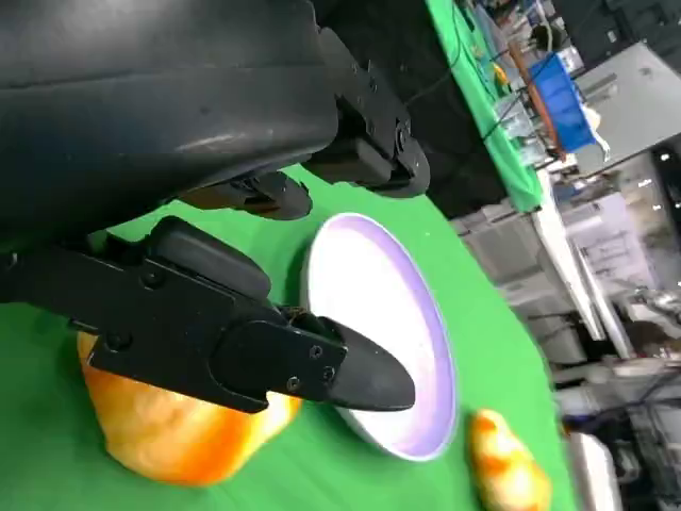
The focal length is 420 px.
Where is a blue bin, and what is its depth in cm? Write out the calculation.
Position in the image: (559, 89)
Edge pixels: (543, 58), (581, 147)
Span in the image = sqrt((581 - 543)**2 + (147 - 58)**2) = 97 px
Actual span ~ 24.0 cm
Depth = focal length * actual span / span in the image = 420 * 24.0 / 97 = 103.9 cm
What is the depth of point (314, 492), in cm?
23.5
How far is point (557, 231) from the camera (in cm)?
150.1
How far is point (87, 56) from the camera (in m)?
0.055
